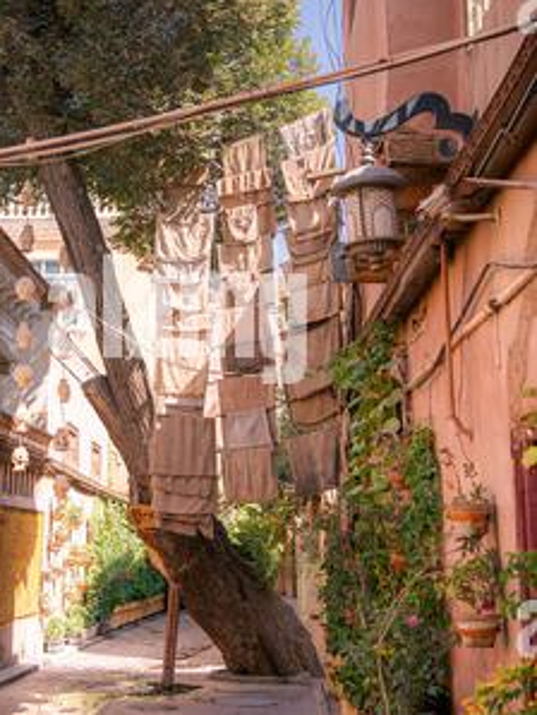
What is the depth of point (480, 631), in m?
5.631
